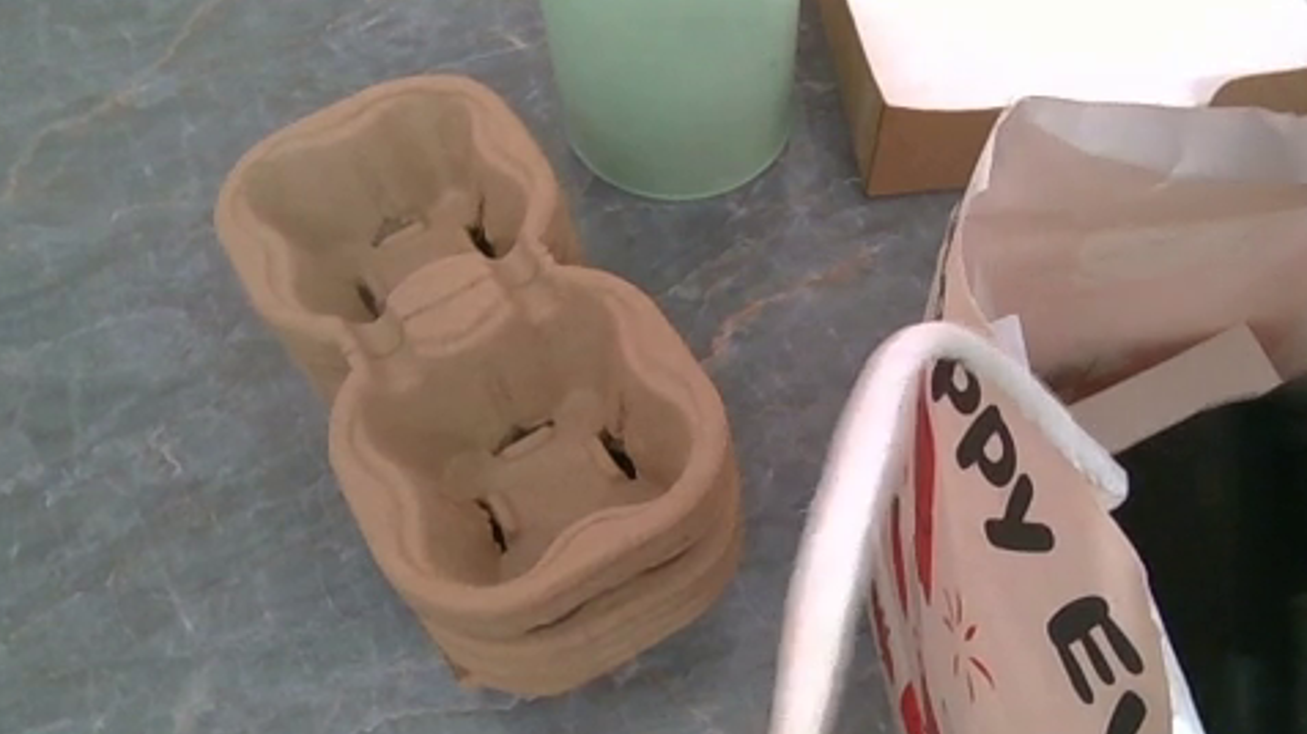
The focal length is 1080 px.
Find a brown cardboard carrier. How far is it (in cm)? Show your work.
Location: (532, 461)
Edges: (331, 456), (647, 298)
Span in the image = √((647 − 331)² + (456 − 298)²) = 353 px
Real span ≈ 10.3 cm
Distance from the camera = focal length × real span / span in the image = 1080 × 10.3 / 353 = 31.5 cm
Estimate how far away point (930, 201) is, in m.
0.48
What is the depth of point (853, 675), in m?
0.39
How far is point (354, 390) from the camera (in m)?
0.32
